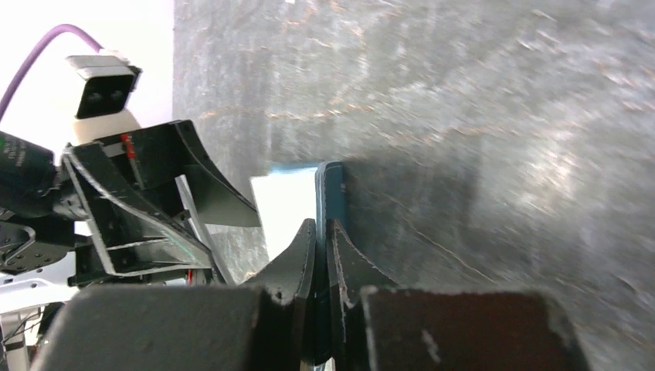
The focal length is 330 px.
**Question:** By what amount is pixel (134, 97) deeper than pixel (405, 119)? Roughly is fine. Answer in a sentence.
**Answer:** My estimate is 51 cm.

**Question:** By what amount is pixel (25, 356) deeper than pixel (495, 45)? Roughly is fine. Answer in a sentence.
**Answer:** My estimate is 62 cm.

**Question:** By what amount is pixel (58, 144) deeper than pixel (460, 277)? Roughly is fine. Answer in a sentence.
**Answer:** My estimate is 50 cm.

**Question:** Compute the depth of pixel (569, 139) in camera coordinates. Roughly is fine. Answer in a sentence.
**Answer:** It's 10 cm away.

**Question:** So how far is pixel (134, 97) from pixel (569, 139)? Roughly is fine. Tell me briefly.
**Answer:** Best guess: 74 cm.

